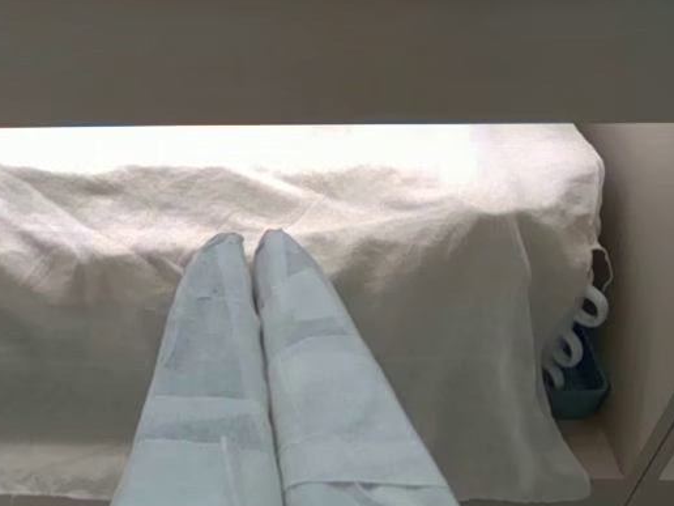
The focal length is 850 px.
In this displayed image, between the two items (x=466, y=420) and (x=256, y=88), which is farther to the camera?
(x=466, y=420)

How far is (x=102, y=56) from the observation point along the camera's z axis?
0.497m

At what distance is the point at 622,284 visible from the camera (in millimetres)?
865

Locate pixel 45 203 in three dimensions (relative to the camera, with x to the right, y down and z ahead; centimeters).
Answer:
(-27.8, -4.9, 77.9)

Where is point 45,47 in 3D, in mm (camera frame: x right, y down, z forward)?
(-172, -122, 488)

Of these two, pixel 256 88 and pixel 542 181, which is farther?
pixel 542 181

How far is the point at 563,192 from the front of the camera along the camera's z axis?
0.825m

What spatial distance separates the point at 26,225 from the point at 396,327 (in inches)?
13.98

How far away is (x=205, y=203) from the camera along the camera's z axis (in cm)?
79.8

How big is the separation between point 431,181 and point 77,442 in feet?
1.370

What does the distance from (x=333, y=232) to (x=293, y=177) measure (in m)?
0.076

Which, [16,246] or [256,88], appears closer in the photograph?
[256,88]

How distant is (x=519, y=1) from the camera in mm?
513

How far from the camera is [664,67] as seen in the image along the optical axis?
0.557 metres

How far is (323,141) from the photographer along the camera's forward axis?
841 millimetres

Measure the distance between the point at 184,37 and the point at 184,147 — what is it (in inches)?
12.79

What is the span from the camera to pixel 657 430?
810mm

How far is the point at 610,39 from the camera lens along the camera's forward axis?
1.764ft

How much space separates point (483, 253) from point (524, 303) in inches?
2.39

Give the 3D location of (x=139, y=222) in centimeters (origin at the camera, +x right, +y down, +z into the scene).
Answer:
(-18.6, -2.9, 78.0)

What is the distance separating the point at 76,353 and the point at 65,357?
0.012 m
